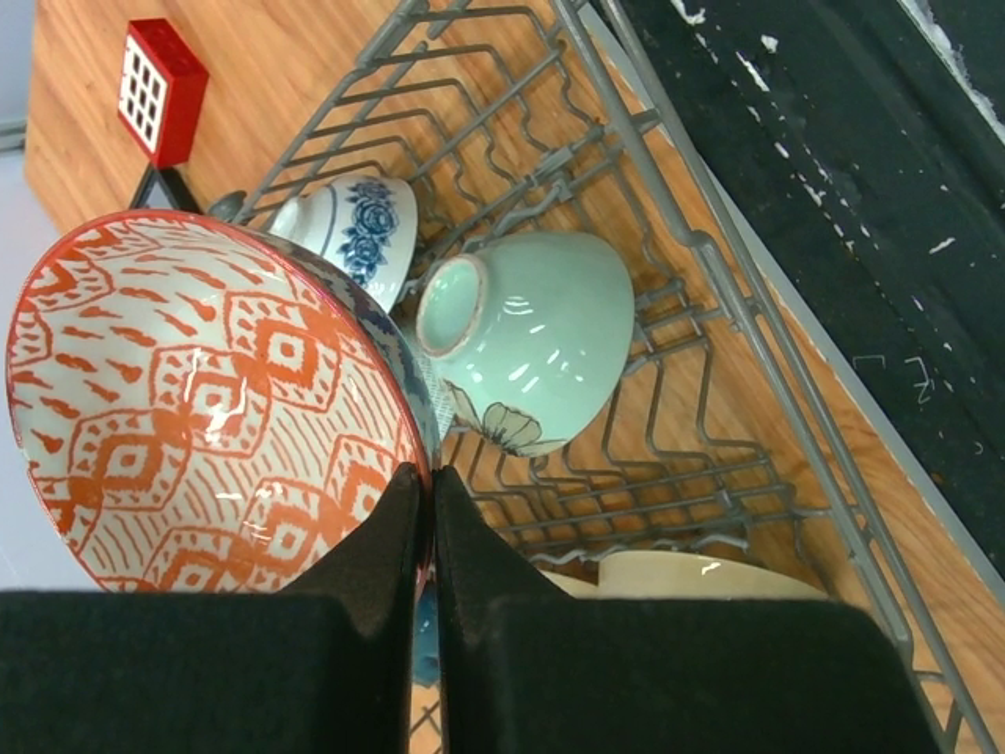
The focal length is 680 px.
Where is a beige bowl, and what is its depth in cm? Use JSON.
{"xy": [646, 574], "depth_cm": 33.1}
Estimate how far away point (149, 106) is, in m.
0.54
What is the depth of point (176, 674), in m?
0.03
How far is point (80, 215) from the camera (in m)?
0.81
